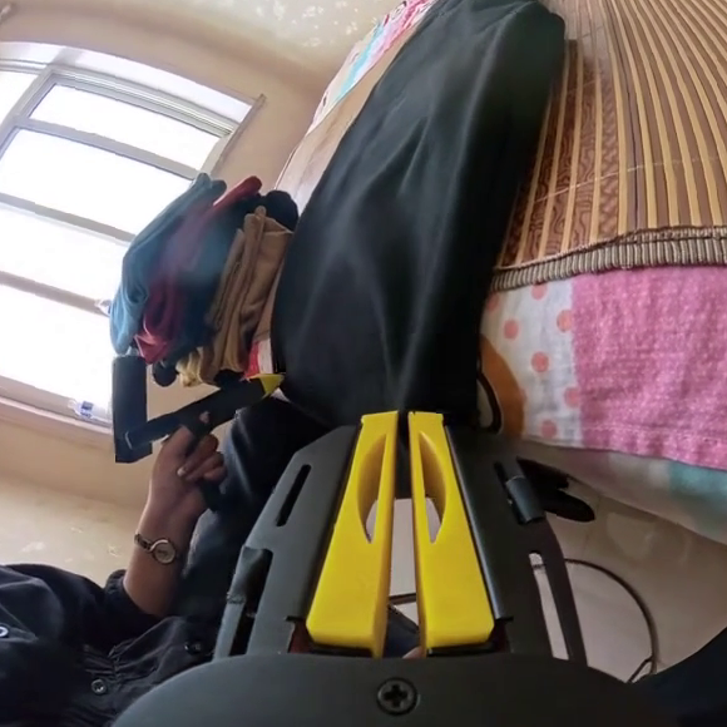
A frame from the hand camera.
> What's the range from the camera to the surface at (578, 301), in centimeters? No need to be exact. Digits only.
12
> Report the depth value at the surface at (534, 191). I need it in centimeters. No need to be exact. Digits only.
16
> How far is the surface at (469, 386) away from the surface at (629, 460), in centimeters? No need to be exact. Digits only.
8
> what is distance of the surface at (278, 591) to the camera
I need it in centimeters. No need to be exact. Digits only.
6
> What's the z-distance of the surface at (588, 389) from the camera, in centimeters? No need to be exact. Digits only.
12
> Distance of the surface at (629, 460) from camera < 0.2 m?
Yes
